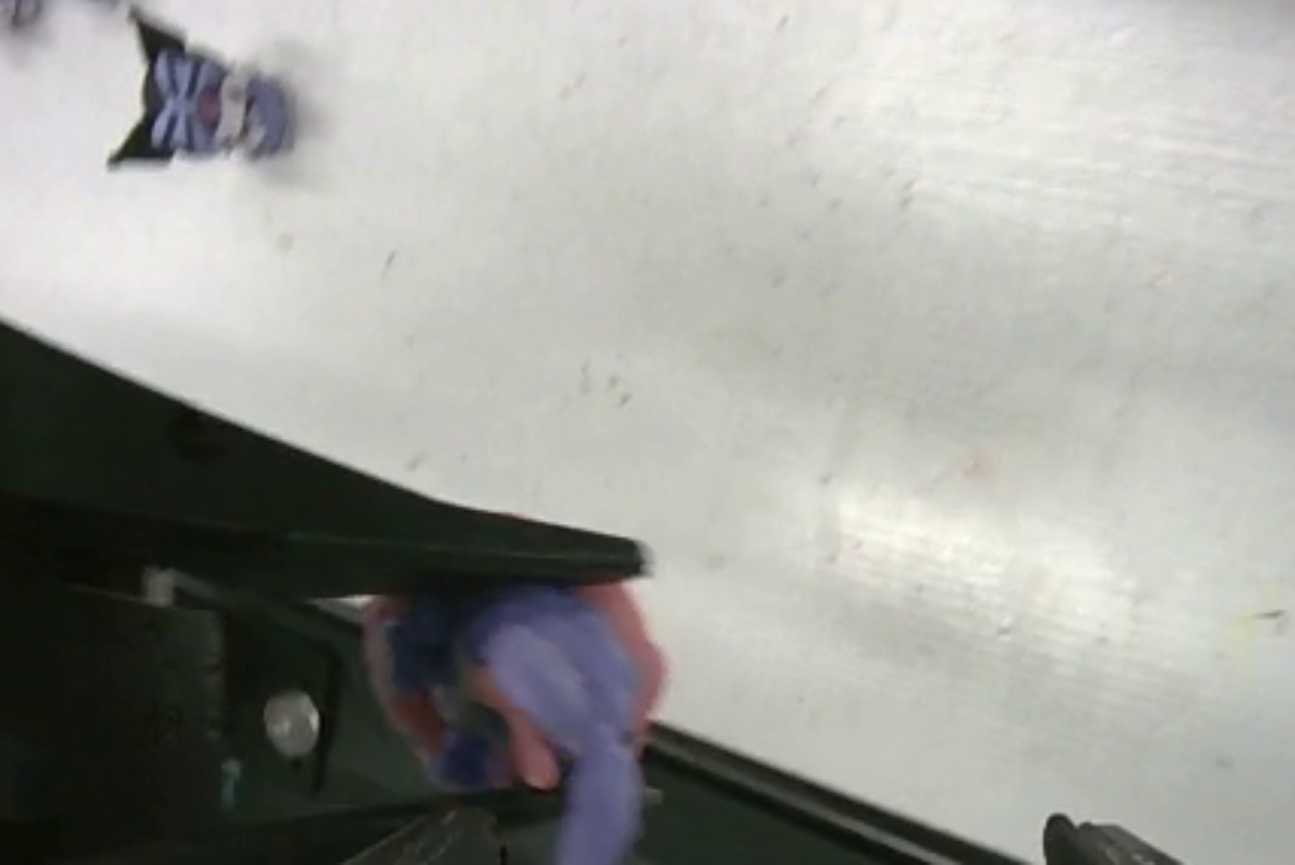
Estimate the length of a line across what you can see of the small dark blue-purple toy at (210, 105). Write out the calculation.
Physical span ≈ 5.4 cm
Opposite edges: (143, 94), (292, 120)
Span in pixels = √((292 - 143)² + (120 - 94)²) = 151 px
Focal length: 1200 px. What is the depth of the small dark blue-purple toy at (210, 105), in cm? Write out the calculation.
Depth = focal length × physical span / span in pixels = 1200 × 5.4 / 151 = 42.9 cm
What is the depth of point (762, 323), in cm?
40.3
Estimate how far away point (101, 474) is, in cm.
15.2
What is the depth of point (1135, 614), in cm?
37.4
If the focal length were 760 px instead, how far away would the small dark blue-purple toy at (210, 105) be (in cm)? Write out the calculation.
Depth = focal length × physical span / span in pixels = 760 × 5.4 / 151 = 27.2 cm
